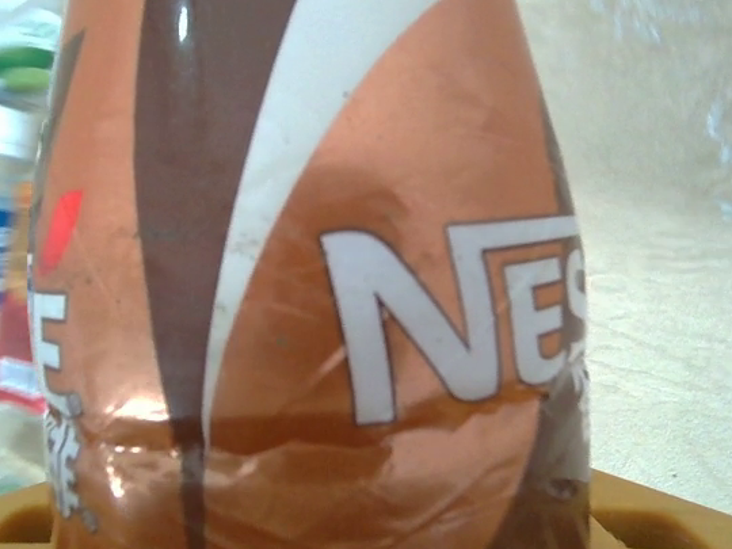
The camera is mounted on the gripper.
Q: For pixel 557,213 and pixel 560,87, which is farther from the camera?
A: Pixel 560,87 is deeper.
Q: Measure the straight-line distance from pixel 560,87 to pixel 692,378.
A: About 11.0 cm.
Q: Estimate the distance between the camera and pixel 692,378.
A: 18.3 cm.
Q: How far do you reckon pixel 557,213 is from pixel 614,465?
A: The distance is about 16.3 cm.
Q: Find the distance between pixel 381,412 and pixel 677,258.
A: Around 16.7 cm.
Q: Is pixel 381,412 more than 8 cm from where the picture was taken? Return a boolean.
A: False
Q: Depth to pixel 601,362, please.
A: 19.1 cm from the camera.
